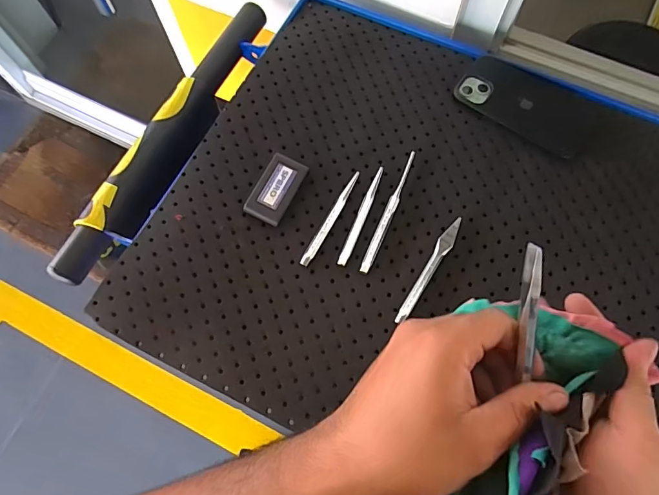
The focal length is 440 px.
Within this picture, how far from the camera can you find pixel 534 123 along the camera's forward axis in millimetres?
491

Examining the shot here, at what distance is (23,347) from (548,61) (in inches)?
64.72

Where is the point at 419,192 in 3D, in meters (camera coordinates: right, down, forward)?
(0.097, -0.059, 0.471)

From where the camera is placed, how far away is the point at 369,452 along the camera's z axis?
0.224 metres

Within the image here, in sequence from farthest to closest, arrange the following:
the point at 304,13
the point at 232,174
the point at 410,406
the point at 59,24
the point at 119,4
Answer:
1. the point at 59,24
2. the point at 119,4
3. the point at 304,13
4. the point at 232,174
5. the point at 410,406

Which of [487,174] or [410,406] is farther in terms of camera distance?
[487,174]

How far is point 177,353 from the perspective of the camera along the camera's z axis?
16.20 inches

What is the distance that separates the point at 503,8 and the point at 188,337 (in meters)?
0.514

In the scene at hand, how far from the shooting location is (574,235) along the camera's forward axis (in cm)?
45.0

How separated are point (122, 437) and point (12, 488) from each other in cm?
33.1

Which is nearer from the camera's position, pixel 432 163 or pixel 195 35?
pixel 432 163

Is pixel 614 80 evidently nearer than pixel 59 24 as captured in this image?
Yes

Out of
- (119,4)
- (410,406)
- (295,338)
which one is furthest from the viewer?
(119,4)

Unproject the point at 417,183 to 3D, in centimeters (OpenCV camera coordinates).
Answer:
(9.6, -7.0, 47.6)

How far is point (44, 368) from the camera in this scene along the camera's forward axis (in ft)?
4.607

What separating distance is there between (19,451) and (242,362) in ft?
4.458

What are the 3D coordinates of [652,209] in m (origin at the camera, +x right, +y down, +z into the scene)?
(0.340, -0.040, 0.459)

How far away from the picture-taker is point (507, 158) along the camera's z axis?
484mm

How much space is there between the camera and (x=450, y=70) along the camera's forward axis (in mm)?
529

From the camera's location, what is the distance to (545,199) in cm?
46.6

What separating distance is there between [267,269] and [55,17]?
229.8 cm

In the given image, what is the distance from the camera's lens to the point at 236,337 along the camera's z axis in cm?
41.9

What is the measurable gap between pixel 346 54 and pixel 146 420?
127.7 cm
